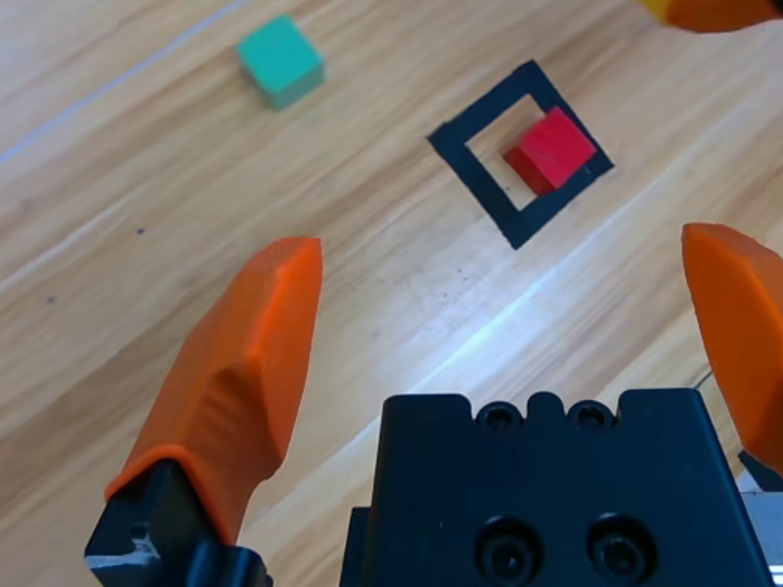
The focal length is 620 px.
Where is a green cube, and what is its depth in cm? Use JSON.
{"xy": [282, 61], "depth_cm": 38.4}
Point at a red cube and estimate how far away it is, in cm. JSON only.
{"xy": [554, 150], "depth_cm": 41.3}
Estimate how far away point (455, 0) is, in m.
0.453
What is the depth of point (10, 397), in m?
0.372
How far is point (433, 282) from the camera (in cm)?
42.9
